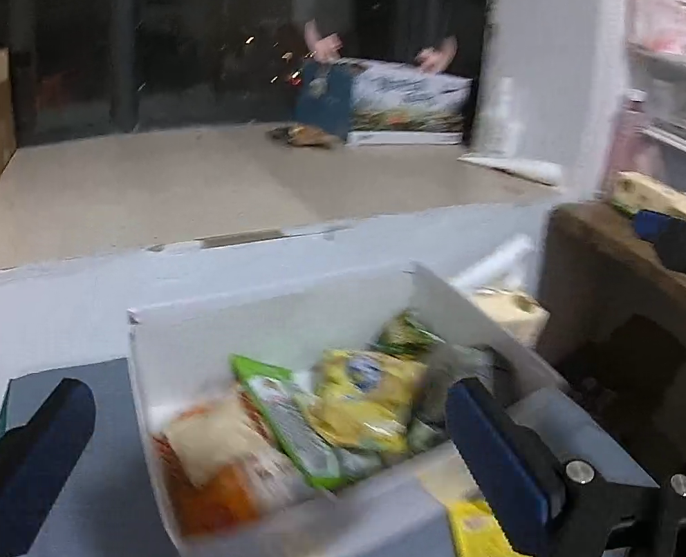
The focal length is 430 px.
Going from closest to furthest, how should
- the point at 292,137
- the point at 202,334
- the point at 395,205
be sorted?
1. the point at 202,334
2. the point at 395,205
3. the point at 292,137

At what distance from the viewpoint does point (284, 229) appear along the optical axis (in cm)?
45.0

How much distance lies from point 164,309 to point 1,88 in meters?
0.604

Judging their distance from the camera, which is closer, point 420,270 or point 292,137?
point 420,270

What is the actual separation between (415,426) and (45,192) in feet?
1.776

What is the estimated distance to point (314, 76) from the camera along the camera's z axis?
0.832m

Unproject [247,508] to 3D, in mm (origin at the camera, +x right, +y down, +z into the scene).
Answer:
(-61, 162, 262)

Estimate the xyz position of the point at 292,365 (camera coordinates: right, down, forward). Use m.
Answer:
(-0.050, 0.087, 0.420)

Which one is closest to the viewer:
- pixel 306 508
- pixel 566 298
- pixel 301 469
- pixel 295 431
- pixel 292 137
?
pixel 306 508

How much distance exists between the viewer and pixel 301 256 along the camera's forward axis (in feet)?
1.548

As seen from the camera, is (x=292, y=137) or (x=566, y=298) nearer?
(x=292, y=137)

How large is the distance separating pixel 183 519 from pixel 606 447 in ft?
1.413

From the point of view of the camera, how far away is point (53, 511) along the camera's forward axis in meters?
0.246

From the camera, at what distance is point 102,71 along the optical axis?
0.694m

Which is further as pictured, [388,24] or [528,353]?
[388,24]

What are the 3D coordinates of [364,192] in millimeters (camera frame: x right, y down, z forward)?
(31, -117, 574)

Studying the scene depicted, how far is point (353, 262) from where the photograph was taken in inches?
20.32

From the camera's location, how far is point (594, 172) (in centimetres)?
74.0

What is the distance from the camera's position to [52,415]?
7.8 centimetres

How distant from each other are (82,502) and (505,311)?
0.452 m

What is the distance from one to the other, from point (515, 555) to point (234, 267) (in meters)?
0.382

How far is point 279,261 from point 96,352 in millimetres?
226

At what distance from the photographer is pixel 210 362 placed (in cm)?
36.8
